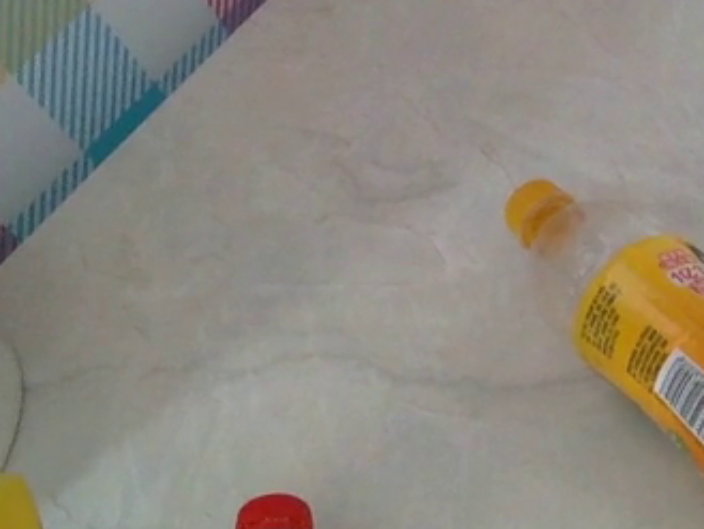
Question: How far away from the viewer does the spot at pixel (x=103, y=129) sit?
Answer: 0.745 m.

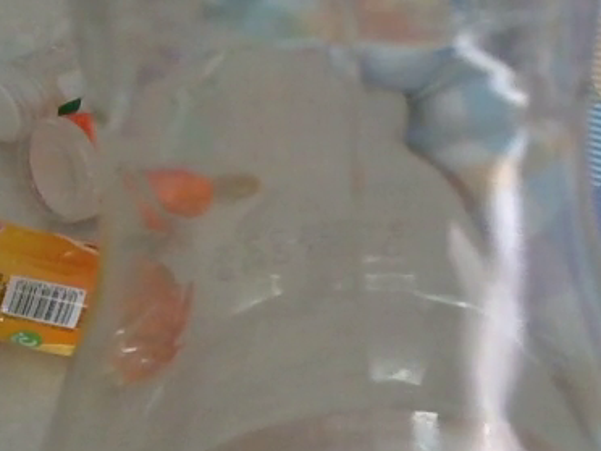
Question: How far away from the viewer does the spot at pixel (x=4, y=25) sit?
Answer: 0.436 m.

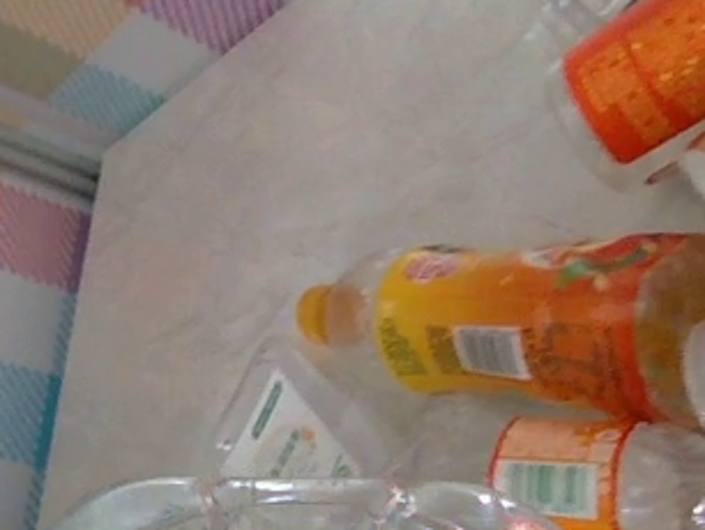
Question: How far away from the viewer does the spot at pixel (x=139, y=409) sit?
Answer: 0.639 m.

